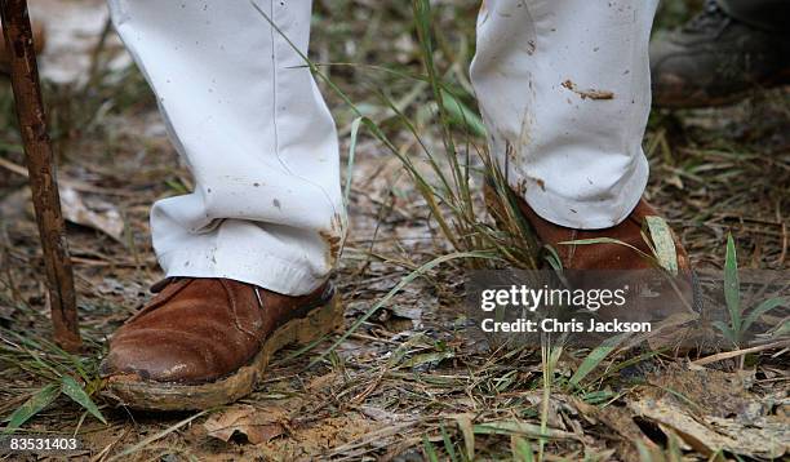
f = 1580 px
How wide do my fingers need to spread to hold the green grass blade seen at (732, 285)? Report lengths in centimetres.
1.7 centimetres
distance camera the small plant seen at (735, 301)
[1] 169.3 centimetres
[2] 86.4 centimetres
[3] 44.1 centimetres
[1]
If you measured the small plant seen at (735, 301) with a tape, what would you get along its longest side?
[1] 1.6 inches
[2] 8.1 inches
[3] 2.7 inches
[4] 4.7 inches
[4]
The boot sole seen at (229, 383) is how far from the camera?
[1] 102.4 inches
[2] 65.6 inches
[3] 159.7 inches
[2]
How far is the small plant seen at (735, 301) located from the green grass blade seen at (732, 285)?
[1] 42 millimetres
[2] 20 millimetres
[2]
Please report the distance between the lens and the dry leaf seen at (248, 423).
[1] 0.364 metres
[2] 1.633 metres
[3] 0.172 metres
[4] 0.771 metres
[2]
